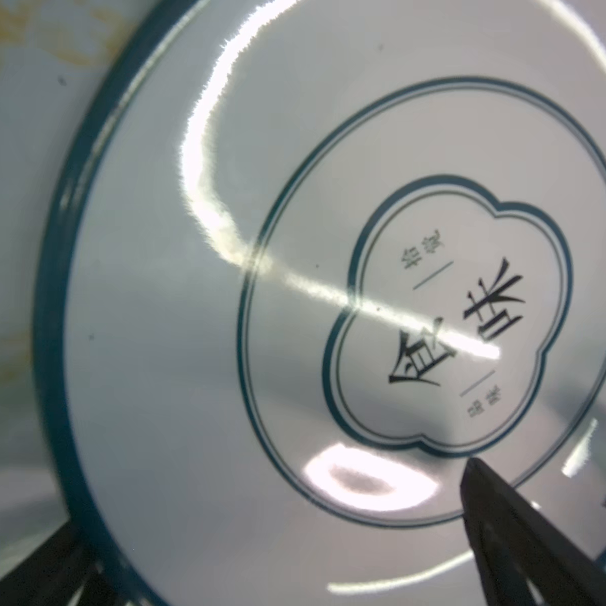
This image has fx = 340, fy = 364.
1. Say whether the arm needs to shift left or right to align with the white plate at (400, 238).
right
2. Figure out if the end effector must move up or down in its own image frame to point at the white plate.
up
3. Suppose you drive the end effector forward by 8.1 mm. Would you still come up short of the white plate? Reply YES or NO.
YES
